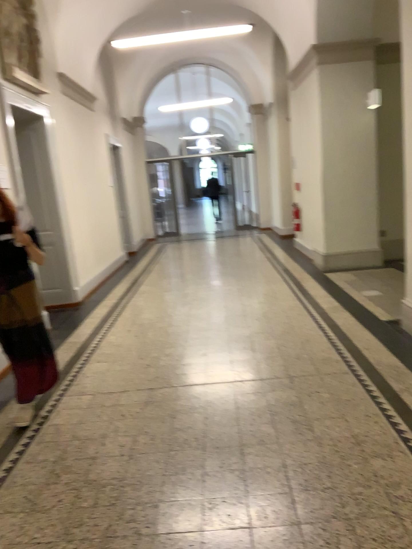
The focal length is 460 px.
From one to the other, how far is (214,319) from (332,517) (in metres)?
2.94

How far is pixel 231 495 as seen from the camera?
6.88 ft

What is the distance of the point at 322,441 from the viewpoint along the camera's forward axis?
244 centimetres

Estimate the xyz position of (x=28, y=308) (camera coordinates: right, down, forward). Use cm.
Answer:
(-119, 24, 307)

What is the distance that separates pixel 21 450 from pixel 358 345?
2524 millimetres

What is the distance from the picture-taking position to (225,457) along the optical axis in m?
2.39

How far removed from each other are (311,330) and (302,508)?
227cm

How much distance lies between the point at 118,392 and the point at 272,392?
109cm

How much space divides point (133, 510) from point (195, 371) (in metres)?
1.51

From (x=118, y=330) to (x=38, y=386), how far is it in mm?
1656

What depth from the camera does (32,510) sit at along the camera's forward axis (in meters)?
2.14

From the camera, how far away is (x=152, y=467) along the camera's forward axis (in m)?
2.36

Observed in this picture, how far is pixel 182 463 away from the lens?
2367 mm

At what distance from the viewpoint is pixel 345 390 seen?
9.68 ft

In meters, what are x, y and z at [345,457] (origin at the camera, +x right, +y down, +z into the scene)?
(0.69, 0.92, 2.29)

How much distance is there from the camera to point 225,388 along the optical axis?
318cm

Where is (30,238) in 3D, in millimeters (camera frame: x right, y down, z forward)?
(-1191, -235, 3104)

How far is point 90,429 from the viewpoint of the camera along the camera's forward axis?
280cm
